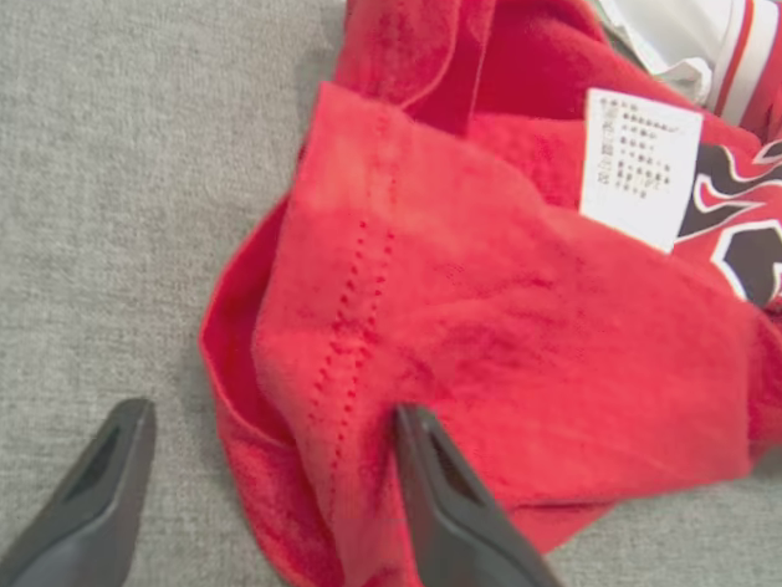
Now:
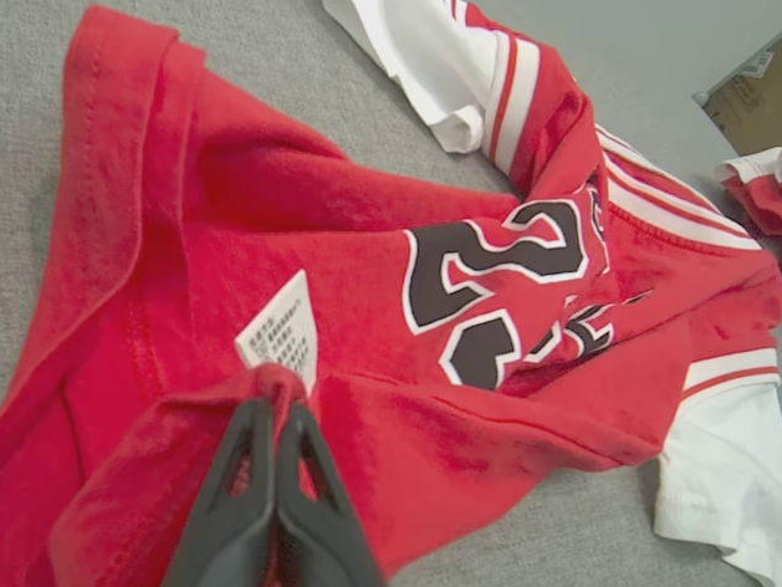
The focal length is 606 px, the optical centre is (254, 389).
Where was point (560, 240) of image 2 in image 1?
out of view
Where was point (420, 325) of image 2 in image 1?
[683, 231]
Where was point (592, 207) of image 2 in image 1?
out of view
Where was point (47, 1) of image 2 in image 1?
out of view
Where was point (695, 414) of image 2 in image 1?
out of view
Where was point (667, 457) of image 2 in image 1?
out of view
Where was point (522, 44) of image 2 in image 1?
out of view
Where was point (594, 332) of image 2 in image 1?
out of view
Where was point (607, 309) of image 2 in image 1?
out of view
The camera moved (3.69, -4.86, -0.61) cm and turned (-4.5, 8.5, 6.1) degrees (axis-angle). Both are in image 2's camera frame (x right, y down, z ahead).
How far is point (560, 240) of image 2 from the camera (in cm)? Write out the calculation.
Same point in image 1: out of view, so can't triangulate
Depth ~ 19.9 cm
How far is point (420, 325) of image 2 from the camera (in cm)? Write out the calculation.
Same point in image 1: (683, 231)
Lens distortion: too large to triangulate
Depth ~ 17.8 cm
